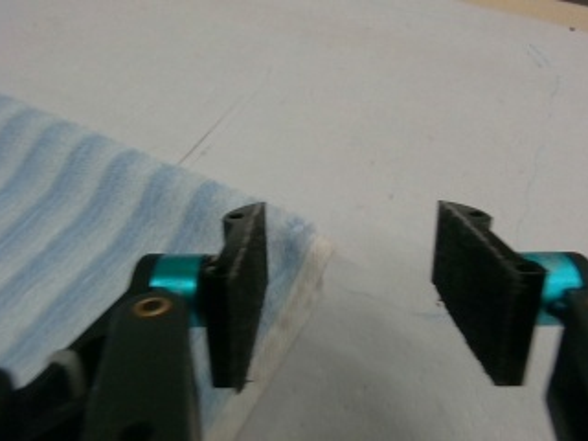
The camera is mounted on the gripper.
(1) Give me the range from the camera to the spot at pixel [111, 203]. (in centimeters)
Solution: It's roughly 16 centimetres from the lens.
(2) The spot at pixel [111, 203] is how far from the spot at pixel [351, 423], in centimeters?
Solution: Around 12 centimetres, point to point.
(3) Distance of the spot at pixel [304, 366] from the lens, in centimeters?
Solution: Roughly 12 centimetres from the viewpoint.
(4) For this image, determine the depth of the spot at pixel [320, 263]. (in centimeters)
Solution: It's roughly 14 centimetres from the lens.
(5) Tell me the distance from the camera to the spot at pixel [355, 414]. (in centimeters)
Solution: 11 centimetres, roughly.
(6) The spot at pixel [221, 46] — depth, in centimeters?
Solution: About 22 centimetres from the camera.
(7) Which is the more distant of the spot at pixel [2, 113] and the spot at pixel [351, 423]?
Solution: The spot at pixel [2, 113] is more distant.
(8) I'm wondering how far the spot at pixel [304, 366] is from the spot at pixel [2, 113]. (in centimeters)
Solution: 19 centimetres
